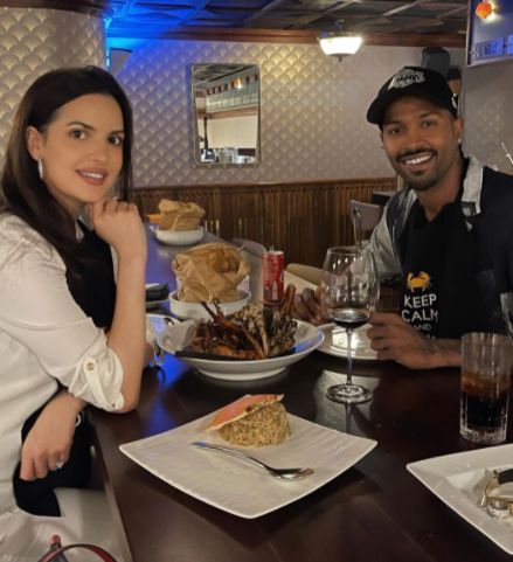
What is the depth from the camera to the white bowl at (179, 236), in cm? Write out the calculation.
Opposite edges: (155, 237), (204, 236)
True span across the line of sight ~ 26.2 cm
Span in pixels = sqrt((204 - 155)**2 + (237 - 236)**2) = 49 px
Focal length ~ 640 px
Depth = focal length * true span / span in pixels = 640 * 26.2 / 49 = 342.2 cm
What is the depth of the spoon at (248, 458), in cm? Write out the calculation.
Opposite edges: (191, 443), (307, 476)
True span across the line of sight ~ 18.5 cm
Span in pixels = sqrt((307 - 191)**2 + (476 - 443)**2) = 121 px
Depth = focal length * true span / span in pixels = 640 * 18.5 / 121 = 97.9 cm
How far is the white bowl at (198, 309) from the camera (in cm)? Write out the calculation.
Opposite edges: (168, 303), (248, 302)
True span across the line of sight ~ 23.1 cm
Span in pixels = sqrt((248 - 168)**2 + (303 - 302)**2) = 80 px
Depth = focal length * true span / span in pixels = 640 * 23.1 / 80 = 184.8 cm
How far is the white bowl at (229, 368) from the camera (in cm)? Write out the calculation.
Opposite edges: (157, 342), (322, 342)
True span across the line of sight ~ 35.9 cm
Span in pixels = 322 - 157 = 165 px
Depth = focal length * true span / span in pixels = 640 * 35.9 / 165 = 139.2 cm
